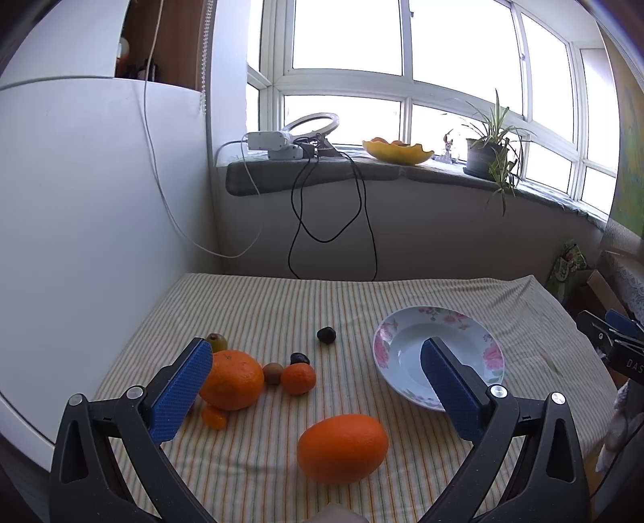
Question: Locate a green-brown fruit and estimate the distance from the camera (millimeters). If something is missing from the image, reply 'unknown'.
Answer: (217, 342), 288 millimetres

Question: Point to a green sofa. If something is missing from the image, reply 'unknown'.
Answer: unknown

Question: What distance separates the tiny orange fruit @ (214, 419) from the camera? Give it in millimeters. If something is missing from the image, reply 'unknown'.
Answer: Roughly 198 millimetres from the viewpoint.

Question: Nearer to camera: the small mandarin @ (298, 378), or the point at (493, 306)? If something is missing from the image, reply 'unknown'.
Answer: The small mandarin @ (298, 378) is closest.

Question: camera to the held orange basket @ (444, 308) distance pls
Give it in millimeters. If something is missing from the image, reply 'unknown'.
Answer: unknown

